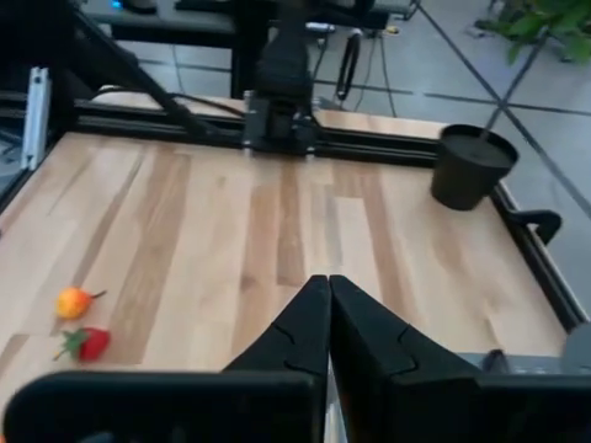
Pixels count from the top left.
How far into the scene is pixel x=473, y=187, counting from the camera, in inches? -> 23.8 in.
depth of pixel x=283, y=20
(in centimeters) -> 58.6 cm.
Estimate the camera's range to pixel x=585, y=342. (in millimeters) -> 215 mm.
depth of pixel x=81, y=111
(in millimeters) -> 685 mm.
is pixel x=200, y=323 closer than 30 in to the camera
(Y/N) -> Y.
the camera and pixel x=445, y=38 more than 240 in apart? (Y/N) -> N.
